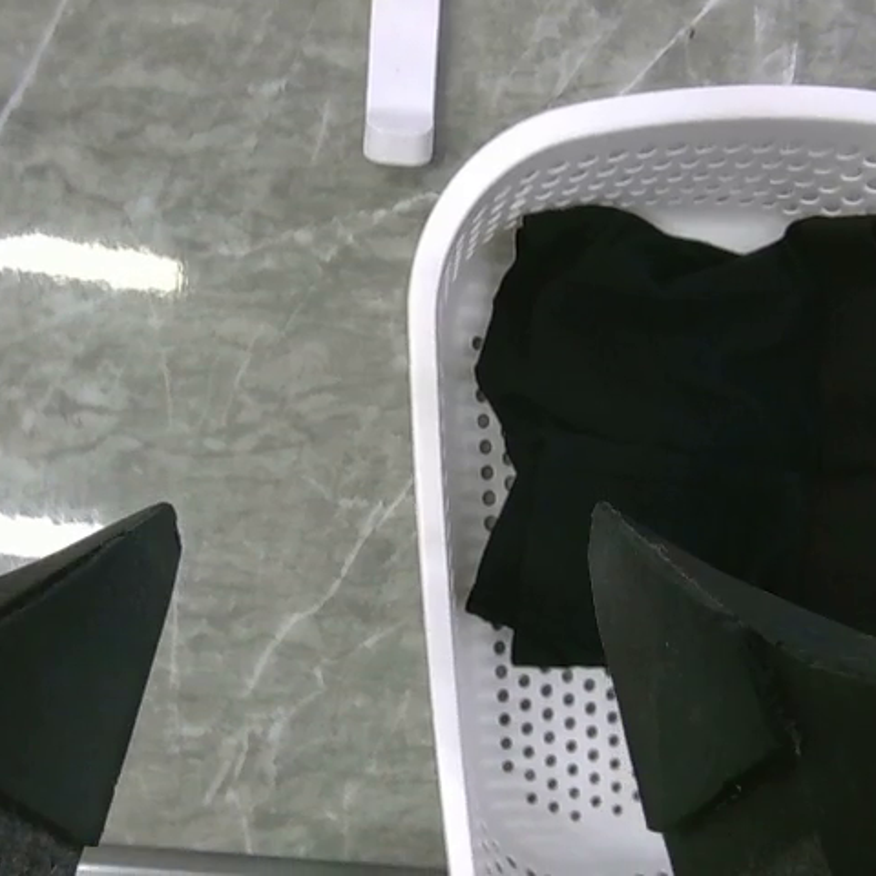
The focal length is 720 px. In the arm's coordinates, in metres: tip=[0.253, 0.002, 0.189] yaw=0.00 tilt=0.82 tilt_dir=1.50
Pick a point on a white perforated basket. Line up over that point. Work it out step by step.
White perforated basket: pixel (437, 457)
Spot straight below the gripper: (365, 449)
Offset right in the image ≈ 0.023 m
Offset up in the image ≈ 0.005 m
Image right, in the arm's axes = (cos(yaw), sin(yaw)) = (cos(0.00), sin(0.00)) = (1.000, 0.000)
Image up, in the arm's axes = (-sin(yaw), cos(yaw)) = (0.000, 1.000)
Move = offset right × image right + offset up × image up = 0.023 × (1.000, 0.000) + 0.005 × (0.000, 1.000) = (0.023, 0.005) m
Goal = tip + move = (0.253, 0.002) + (0.023, 0.005) = (0.276, 0.007) m
Distance to move = √(0.023² + 0.005²) = 0.024 m
Lined up to begin with (within 0.02 m)? 0.024 ≥ 0.02, so no
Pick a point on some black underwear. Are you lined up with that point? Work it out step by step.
Black underwear: pixel (719, 420)
Spot straight below the gripper: (365, 449)
Offset right in the image ≈ 0.155 m
Offset up in the image ≈ 0.015 m
Image right, in the arm's axes = (cos(yaw), sin(yaw)) = (cos(0.00), sin(0.00)) = (1.000, 0.000)
Image up, in the arm's axes = (-sin(yaw), cos(yaw)) = (0.000, 1.000)
Move = offset right × image right + offset up × image up = 0.155 × (1.000, 0.000) + 0.015 × (0.000, 1.000) = (0.155, 0.015) m
Goal = tip + move = (0.253, 0.002) + (0.155, 0.015) = (0.408, 0.017) m
Distance to move = √(0.155² + 0.015²) = 0.156 m
Lined up (within 0.02 m)? 0.156 ≥ 0.02, so no
